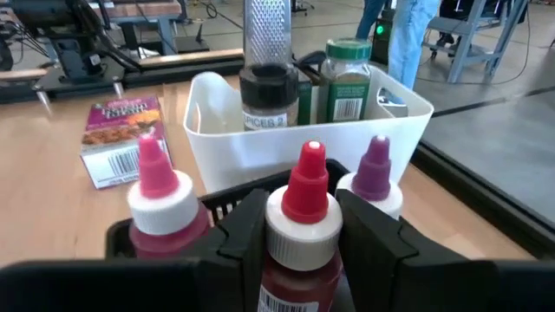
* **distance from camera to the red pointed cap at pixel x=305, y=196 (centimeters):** 8
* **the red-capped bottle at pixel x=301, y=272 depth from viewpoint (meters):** 0.09
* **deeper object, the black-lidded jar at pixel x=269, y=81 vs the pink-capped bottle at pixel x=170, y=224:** black-lidded jar
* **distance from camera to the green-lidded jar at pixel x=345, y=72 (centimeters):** 28
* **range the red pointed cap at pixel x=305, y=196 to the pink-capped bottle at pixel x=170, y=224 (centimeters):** 6
